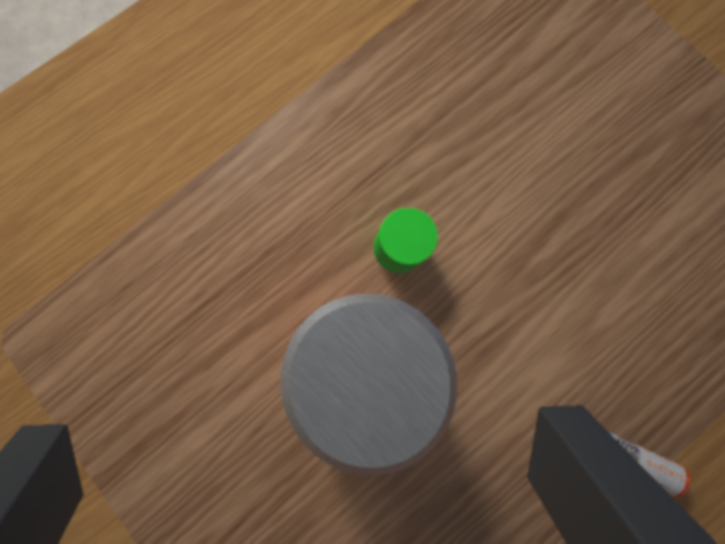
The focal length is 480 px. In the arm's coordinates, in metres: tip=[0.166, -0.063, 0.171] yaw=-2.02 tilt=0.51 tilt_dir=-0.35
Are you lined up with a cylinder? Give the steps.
Cylinder: at (405, 240)
Spot straight below the gripper: (317, 393)
Gap right in the picture ≈ 0.053 m
Gap up in the picture ≈ 0.075 m
Picture right, in the arm's axes = (cos(yaw), sin(yaw)) = (cos(-2.02), sin(-2.02)) = (-0.434, -0.901)
Picture up, in the arm's axes = (-sin(yaw), cos(yaw)) = (0.901, -0.434)
Move = gap right · picture right + gap up · picture up = 0.053 · (-0.434, -0.901) + 0.075 · (0.901, -0.434) = (0.045, -0.080) m
New position = tip + move = (0.166, -0.063) + (0.045, -0.080) = (0.211, -0.143) m
Length of the move = √(0.045² + (-0.080)²) = 0.092 m
Lined up (within 0.02 m)? 0.092 ≥ 0.02, so no
